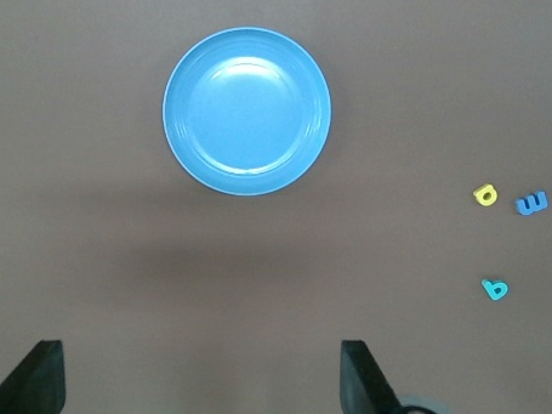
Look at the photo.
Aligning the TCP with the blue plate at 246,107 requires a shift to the right.
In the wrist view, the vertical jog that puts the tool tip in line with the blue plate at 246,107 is 10.5 centimeters up.
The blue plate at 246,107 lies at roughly 56.9 centimeters from the camera.
